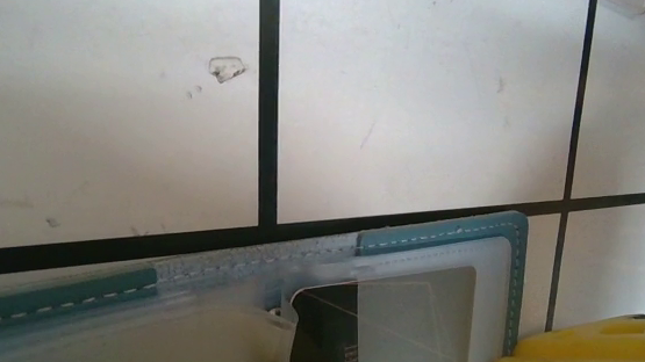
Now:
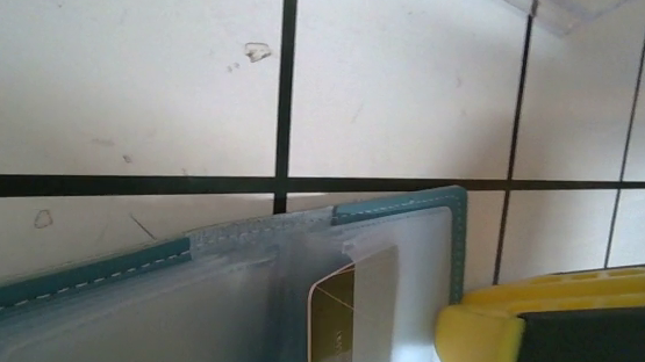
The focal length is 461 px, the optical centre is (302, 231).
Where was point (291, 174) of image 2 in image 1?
[280, 220]
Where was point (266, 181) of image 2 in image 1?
[248, 232]
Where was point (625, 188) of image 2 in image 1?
out of view
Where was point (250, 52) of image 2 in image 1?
[217, 70]
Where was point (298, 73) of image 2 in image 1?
[284, 92]
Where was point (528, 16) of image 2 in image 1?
out of view
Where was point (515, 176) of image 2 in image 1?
[574, 195]
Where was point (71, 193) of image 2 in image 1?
out of view
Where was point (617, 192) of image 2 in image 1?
out of view
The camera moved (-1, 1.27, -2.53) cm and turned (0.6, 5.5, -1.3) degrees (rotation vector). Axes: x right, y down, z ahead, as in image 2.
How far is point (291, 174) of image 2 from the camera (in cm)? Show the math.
Same point in image 1: (280, 220)
Lens distortion: small
Corrected for the turn = (280, 220) rotated by (-0.6, -5.5, 1.3) degrees = (236, 224)
Parallax in x = 236 - 291 = -55 px
Pixels from centre = 236 - 302 = -66 px
Depth = (focal length * move right - pixels from centre * move ahead) / parallax = (461 * (-1) - (-66) * (-2.53)) / (-55) = (-461 - 166.98) / (-55) = -627.98 / (-55) = 11.4 cm
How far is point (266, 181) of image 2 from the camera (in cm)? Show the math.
Same point in image 1: (248, 232)
Lens distortion: small
Corrected for the turn = (248, 232) rotated by (-0.6, -5.5, 1.3) degrees = (202, 235)
Parallax in x = 202 - 266 = -64 px
Pixels from centre = 202 - 302 = -100 px
Depth = (focal length * move right - pixels from centre * move ahead) / parallax = (461 * (-1) - (-100) * (-2.53)) / (-64) = (-461 - 253) / (-64) = -714 / (-64) = 11.2 cm
